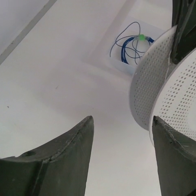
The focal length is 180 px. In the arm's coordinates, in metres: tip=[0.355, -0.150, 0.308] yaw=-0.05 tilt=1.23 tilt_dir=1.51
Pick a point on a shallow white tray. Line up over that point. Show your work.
Shallow white tray: pixel (120, 65)
Going straight down, the gripper lands at: (120, 147)
Offset right in the picture ≈ -0.002 m
Offset up in the picture ≈ 0.223 m
Picture right, in the arm's axes = (cos(yaw), sin(yaw)) = (cos(-0.05), sin(-0.05)) = (0.999, -0.050)
Picture up, in the arm's axes = (-sin(yaw), cos(yaw)) = (0.050, 0.999)
Move = offset right × picture right + offset up × picture up = -0.002 × (0.999, -0.050) + 0.223 × (0.050, 0.999) = (0.009, 0.223) m
New position = tip + move = (0.355, -0.150) + (0.009, 0.223) = (0.364, 0.073) m
Length of the move = √(0.009² + 0.223²) = 0.223 m
Lined up before moving (within 0.02 m)? 0.223 ≥ 0.02, so no
